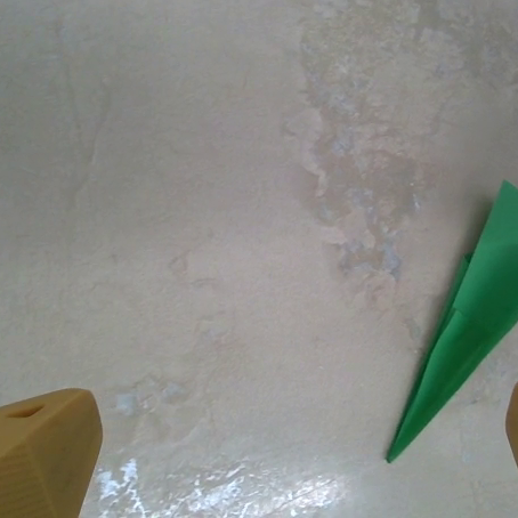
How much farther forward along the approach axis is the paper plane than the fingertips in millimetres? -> 162 mm
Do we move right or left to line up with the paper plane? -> right
